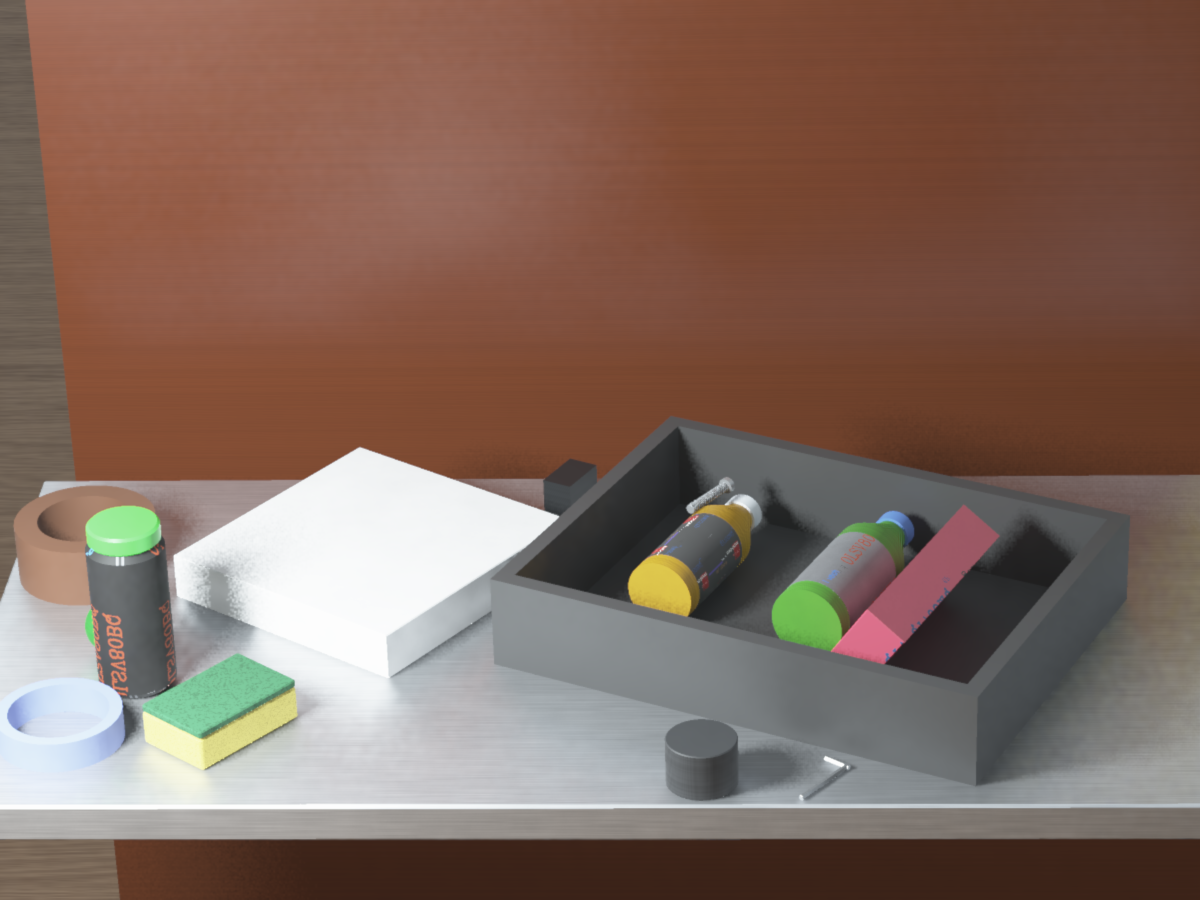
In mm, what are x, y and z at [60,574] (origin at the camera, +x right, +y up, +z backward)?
(-427, -98, -2977)

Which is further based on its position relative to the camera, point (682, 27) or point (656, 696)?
point (682, 27)

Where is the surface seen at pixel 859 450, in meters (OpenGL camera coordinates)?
(0.229, 0.000, -3.327)

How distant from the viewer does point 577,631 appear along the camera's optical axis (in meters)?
2.835

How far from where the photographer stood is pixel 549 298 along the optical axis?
3.270 metres

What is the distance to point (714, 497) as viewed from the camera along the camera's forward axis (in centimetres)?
299.8

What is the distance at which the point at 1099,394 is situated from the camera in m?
3.291

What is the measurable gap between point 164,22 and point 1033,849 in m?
1.119

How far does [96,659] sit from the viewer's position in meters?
2.863

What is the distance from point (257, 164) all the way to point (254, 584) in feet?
1.493

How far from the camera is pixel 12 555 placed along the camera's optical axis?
173.77 inches

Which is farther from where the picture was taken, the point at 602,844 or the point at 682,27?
the point at 602,844

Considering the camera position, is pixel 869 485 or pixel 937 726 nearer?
pixel 937 726

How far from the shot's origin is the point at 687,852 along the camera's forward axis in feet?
11.584

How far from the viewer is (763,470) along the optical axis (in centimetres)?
304.8

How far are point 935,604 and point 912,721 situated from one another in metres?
0.123

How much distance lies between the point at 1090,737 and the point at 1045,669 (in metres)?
0.066

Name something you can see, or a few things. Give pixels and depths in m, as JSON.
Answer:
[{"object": "bolt", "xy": [712, 494], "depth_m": 2.998}, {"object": "bottle", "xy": [843, 582], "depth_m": 2.865}]
